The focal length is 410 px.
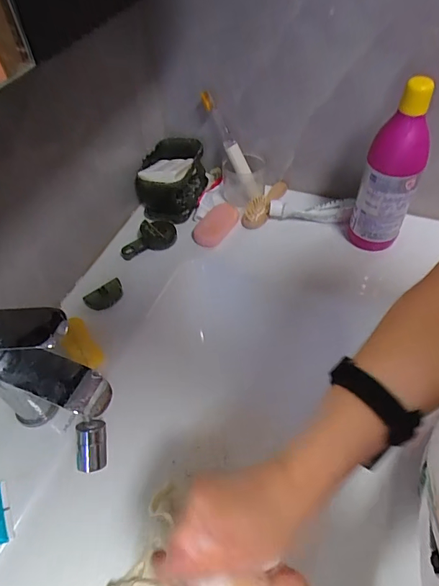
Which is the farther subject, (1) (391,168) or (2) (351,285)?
(2) (351,285)

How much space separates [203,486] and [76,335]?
30.3cm

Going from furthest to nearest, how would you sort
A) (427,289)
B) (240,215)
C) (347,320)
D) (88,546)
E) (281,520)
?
(240,215), (347,320), (88,546), (427,289), (281,520)

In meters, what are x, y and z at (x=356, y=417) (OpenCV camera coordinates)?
(0.106, 0.096, 0.312)

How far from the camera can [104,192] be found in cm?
67.0

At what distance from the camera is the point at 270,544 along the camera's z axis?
0.946ft

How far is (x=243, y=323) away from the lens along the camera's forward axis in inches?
23.99

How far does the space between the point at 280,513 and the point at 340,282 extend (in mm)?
396

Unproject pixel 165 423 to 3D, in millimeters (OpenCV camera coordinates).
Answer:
(-76, 183, 570)

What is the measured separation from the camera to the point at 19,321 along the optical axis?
381 mm

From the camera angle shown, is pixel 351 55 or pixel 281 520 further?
pixel 351 55

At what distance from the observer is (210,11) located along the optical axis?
1.877 ft

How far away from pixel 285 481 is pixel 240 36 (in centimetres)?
71.7

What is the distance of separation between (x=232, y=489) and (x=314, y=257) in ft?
1.373

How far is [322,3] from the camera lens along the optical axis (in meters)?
0.555

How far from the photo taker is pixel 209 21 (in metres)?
0.604

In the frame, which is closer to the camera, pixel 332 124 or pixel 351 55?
pixel 332 124

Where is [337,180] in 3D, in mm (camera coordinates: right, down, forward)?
(206, -196, 707)

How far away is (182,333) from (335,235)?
0.289m

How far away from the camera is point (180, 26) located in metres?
0.591

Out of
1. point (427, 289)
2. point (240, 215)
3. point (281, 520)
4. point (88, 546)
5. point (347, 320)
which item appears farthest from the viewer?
point (240, 215)

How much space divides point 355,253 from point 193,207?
27.7cm

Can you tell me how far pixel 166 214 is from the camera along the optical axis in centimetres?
68.8
